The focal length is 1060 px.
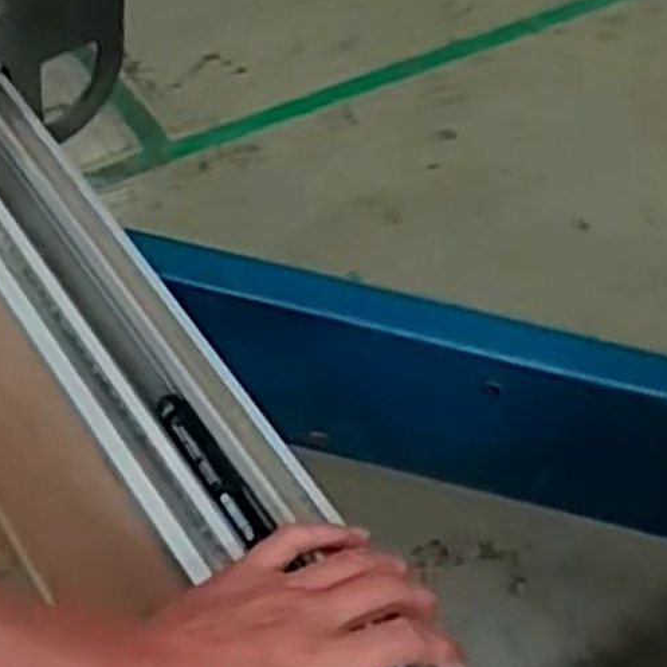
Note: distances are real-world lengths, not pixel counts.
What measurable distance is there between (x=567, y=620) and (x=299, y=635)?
1.28 metres

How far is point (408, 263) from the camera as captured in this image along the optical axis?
213.4 centimetres

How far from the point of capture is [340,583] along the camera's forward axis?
0.50m

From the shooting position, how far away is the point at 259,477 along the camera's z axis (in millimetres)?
569

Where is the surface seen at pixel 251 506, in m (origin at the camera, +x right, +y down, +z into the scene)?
(-0.043, 0.092, 0.555)

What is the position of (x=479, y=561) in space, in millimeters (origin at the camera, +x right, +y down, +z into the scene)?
(231, 364, 1687)

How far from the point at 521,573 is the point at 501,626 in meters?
0.09

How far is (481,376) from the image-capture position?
45.48 inches

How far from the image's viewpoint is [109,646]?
454 millimetres

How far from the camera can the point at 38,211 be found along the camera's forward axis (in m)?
0.69

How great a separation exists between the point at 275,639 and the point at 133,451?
15.9cm

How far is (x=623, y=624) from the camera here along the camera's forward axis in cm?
164.7

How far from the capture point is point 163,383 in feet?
2.01

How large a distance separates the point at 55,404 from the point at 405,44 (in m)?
2.10

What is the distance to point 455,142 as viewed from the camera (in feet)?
7.59

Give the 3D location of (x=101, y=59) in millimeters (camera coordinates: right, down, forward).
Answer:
(-170, -195, 796)
